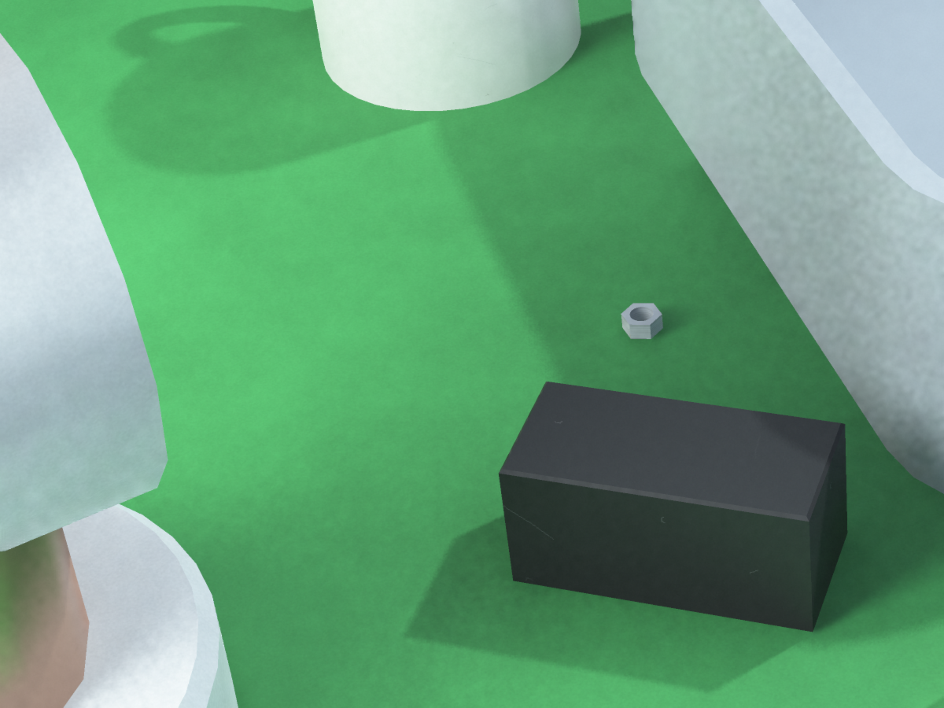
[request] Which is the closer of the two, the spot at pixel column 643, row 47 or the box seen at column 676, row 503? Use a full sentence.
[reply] For the spot at pixel column 643, row 47 versus the box seen at column 676, row 503, closer to the camera is the box seen at column 676, row 503.
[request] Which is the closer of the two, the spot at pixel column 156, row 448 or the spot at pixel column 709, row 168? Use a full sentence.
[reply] For the spot at pixel column 156, row 448 versus the spot at pixel column 709, row 168, closer to the camera is the spot at pixel column 156, row 448.
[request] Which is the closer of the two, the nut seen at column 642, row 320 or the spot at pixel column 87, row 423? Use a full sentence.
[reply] For the nut seen at column 642, row 320 versus the spot at pixel column 87, row 423, closer to the camera is the spot at pixel column 87, row 423.
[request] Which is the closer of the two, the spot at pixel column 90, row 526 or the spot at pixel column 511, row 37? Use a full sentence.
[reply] For the spot at pixel column 90, row 526 versus the spot at pixel column 511, row 37, closer to the camera is the spot at pixel column 90, row 526.
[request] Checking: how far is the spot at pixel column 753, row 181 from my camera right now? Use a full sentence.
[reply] From the lens, the spot at pixel column 753, row 181 is about 26.8 in away.
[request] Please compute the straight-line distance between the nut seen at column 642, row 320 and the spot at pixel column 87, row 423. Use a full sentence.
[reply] Between the nut seen at column 642, row 320 and the spot at pixel column 87, row 423, the distance is 9.4 in.
